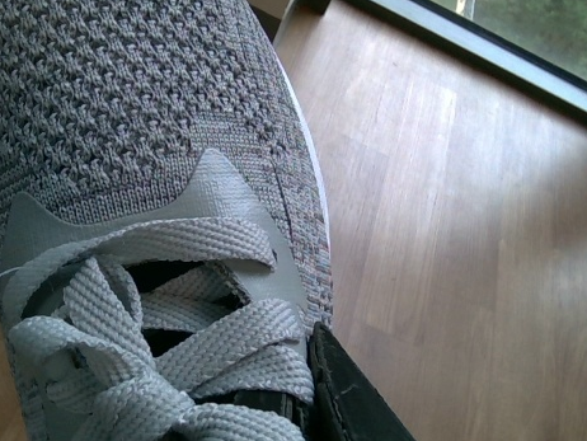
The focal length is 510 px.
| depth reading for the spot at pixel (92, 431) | 0.069 m. |
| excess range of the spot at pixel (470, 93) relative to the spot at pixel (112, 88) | 0.950 m. |
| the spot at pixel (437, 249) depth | 0.803 m. |
